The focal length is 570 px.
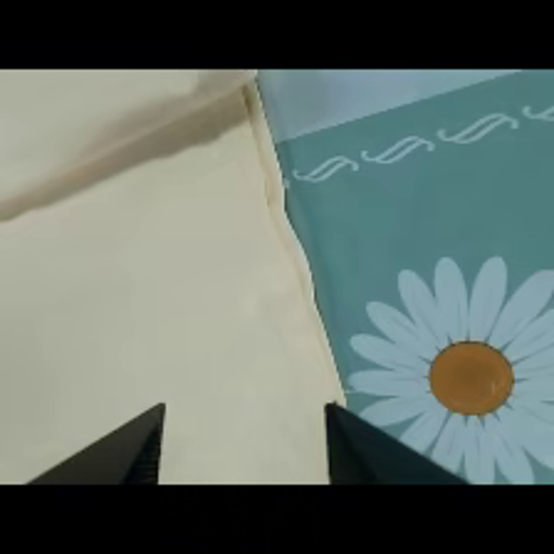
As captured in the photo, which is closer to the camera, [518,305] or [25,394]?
[518,305]

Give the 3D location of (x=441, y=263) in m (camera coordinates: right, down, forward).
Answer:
(0.096, -0.022, 0.272)

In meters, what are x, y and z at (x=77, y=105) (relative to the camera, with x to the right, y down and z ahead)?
(-0.094, -0.118, 0.329)

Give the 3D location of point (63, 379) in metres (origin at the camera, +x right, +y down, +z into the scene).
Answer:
(-0.117, 0.047, 0.376)

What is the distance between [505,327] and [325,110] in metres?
0.14

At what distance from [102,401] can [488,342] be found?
0.23 m

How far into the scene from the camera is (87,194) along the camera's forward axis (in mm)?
340

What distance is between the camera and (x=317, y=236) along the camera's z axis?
293 mm

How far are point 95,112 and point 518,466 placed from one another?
29.3 cm

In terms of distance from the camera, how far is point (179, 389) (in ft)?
1.12

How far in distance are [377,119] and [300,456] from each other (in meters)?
0.18

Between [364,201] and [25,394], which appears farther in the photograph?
[25,394]

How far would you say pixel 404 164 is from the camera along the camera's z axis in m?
0.27

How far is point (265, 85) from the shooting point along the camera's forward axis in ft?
0.94

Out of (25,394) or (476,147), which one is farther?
(25,394)

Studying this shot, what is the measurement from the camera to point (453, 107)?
257mm

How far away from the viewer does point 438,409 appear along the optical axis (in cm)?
28.6

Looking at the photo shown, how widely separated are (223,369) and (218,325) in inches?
1.03

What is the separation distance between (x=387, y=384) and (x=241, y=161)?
140 millimetres

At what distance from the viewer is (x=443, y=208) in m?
0.27

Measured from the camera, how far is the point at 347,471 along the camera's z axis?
0.559 ft
